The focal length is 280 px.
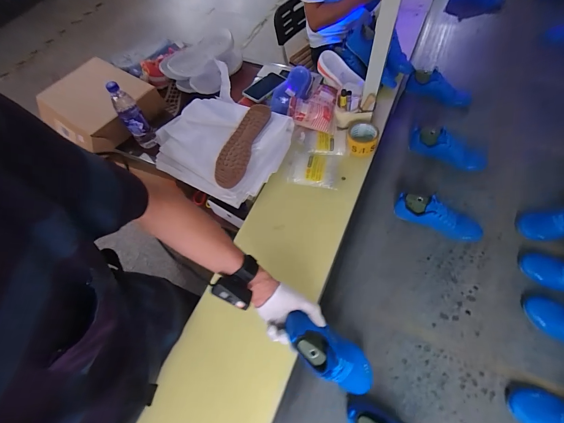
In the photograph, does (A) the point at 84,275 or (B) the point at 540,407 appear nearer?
(A) the point at 84,275

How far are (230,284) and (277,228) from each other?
0.292 meters

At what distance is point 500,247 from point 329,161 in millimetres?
523

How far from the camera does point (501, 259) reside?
2.517 feet

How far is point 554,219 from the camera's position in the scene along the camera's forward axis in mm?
767

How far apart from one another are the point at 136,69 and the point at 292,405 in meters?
1.256

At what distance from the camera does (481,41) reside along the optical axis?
1.170m

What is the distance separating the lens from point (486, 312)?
2.322ft

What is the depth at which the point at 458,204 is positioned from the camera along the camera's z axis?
2.746ft

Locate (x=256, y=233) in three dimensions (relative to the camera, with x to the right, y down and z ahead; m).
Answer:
(-0.069, 0.059, 0.764)

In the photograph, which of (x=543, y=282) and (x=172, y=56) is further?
(x=172, y=56)

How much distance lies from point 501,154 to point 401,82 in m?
0.414

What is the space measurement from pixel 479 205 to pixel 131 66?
1325mm

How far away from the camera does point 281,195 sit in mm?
817

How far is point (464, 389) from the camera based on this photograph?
0.635m

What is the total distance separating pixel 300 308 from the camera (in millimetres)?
541

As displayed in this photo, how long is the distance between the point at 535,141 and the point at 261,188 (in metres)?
0.931

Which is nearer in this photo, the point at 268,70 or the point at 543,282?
the point at 543,282

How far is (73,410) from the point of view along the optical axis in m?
0.282

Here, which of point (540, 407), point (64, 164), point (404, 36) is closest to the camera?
point (64, 164)

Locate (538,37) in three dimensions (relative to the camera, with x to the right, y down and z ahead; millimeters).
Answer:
(1018, -690, 1131)

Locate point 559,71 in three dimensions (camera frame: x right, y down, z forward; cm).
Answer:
(104.5, -52.8, 107.0)

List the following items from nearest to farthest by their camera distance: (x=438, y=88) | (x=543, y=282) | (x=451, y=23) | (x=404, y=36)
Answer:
(x=543, y=282)
(x=438, y=88)
(x=404, y=36)
(x=451, y=23)
